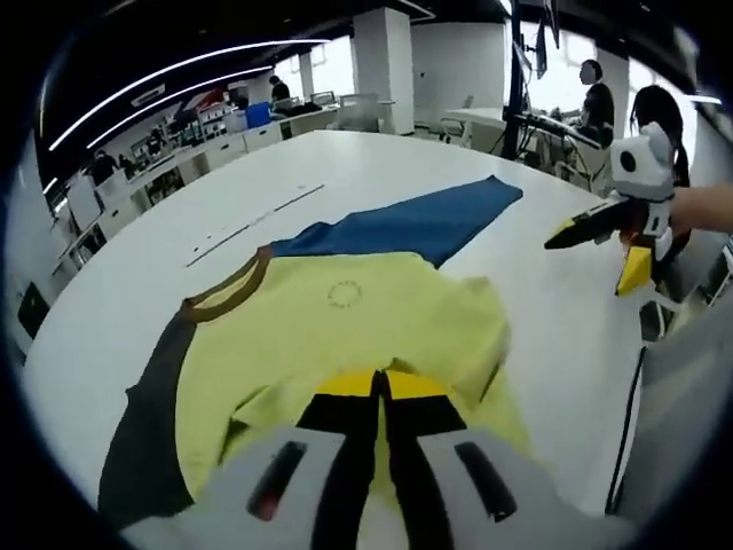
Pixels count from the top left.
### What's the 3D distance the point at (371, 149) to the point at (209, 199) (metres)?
0.454

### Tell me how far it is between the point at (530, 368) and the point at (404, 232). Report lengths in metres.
0.215

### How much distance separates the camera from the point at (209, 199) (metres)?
0.473

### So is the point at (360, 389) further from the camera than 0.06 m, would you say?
yes

